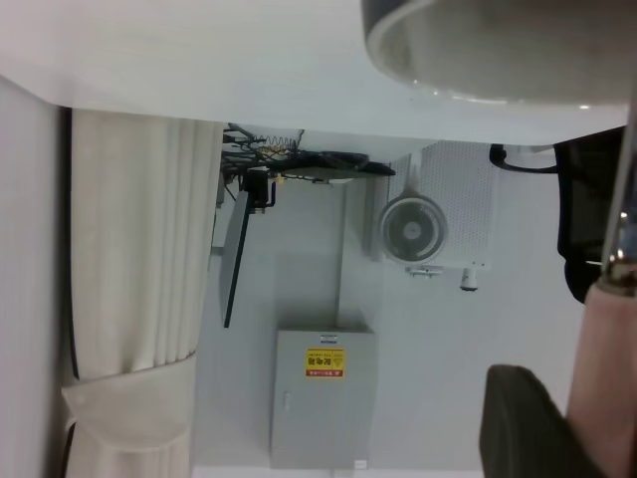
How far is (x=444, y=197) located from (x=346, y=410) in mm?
1012

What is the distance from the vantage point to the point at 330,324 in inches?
104.17

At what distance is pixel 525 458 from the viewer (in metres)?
0.088

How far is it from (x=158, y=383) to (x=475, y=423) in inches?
89.64

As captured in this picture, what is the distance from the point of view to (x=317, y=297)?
8.643 feet

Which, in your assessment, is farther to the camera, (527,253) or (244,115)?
(527,253)

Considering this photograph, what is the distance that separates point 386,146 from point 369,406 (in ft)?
5.498

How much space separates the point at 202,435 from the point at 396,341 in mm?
932

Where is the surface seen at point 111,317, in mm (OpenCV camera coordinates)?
(-236, 86, 713)

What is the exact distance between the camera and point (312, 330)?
2.614 m

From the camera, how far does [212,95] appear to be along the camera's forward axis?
564 millimetres

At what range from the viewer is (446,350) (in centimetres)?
269.9

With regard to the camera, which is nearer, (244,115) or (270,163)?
(244,115)

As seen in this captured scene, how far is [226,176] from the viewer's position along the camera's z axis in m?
1.818

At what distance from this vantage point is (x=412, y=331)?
2680 millimetres

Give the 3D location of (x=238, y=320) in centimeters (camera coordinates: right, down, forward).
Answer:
(-32.3, 32.8, 260.5)

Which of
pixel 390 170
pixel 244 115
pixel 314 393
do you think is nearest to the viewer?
pixel 244 115
